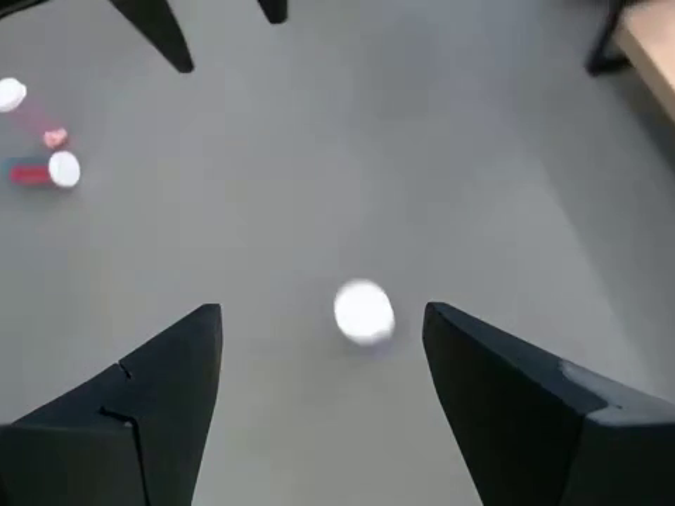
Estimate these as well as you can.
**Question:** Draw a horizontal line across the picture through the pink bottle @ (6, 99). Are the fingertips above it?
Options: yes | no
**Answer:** no

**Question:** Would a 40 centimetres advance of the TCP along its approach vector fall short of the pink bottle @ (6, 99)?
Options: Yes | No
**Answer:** No

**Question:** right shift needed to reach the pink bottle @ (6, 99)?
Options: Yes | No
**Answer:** No

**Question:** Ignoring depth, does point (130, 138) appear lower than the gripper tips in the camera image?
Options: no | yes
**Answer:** no

